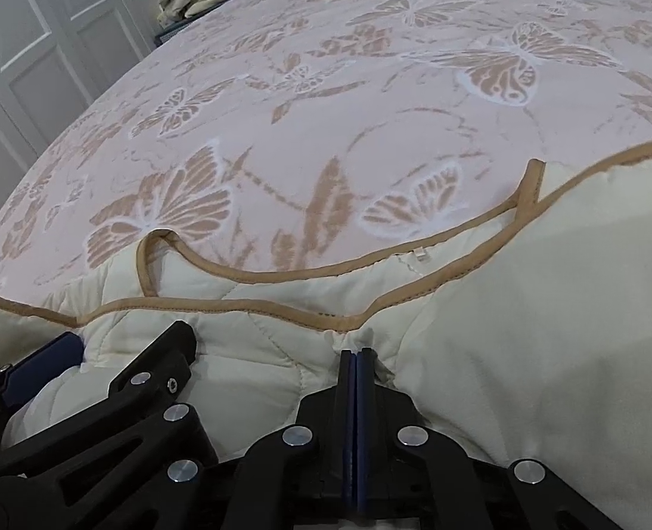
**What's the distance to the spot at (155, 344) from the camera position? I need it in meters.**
Roughly 0.123 meters from the viewpoint.

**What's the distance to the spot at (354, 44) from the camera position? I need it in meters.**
Roughly 0.295 meters from the viewpoint.

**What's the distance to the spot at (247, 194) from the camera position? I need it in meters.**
Roughly 0.190 meters from the viewpoint.

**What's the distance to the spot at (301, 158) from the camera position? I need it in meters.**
Roughly 0.194 meters from the viewpoint.

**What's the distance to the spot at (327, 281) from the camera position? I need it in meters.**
Roughly 0.136 meters from the viewpoint.

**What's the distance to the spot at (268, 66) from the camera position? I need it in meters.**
Roughly 0.325 meters from the viewpoint.

